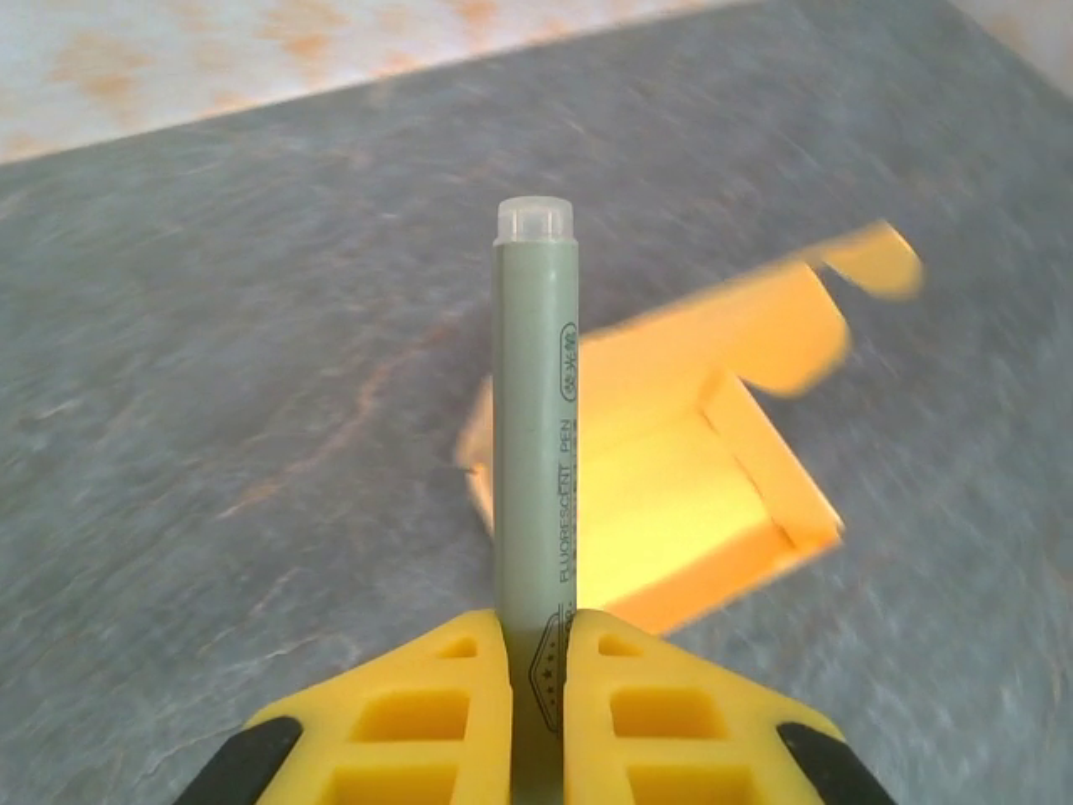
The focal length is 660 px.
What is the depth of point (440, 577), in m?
0.336
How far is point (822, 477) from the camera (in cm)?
37.6
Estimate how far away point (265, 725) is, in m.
0.063
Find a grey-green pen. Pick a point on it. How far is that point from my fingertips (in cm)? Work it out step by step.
Where the fingertips would meet: at (536, 648), depth: about 9.4 cm
Grey-green pen: at (533, 420), depth: about 9.1 cm
Ahead = object depth - fingertip depth = 9.1 - 9.4 = -0.3 cm
Right of the fingertips: about 0.0 cm
Down from the fingertips: about -3.2 cm
Distance = sqrt(ahead^2 + right^2 + down^2) = sqrt((-0.3)^2 + 0.0^2 + (-3.2)^2) = 3.2 cm
